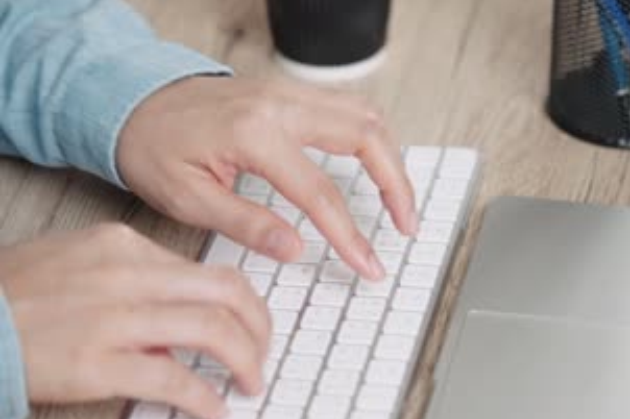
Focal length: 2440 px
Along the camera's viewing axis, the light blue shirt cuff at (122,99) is 1.31 metres out.
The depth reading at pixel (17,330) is 1.16 metres.
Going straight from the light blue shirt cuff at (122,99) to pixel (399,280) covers 0.20 metres.
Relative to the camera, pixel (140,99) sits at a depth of 1.31 metres.
